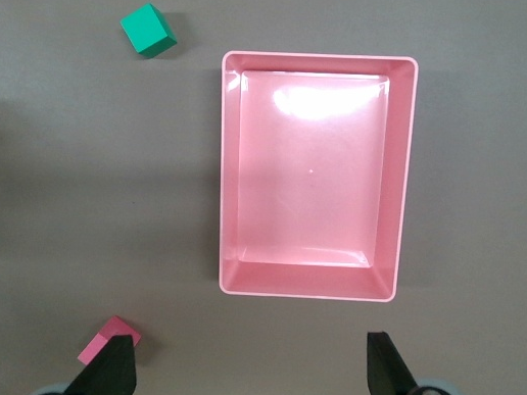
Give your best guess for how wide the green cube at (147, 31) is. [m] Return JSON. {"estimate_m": 0.057}
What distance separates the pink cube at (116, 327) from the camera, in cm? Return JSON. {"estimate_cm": 65.3}
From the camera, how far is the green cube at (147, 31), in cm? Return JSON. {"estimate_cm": 52.6}
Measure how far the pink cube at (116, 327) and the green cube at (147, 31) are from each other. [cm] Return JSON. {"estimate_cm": 46.7}
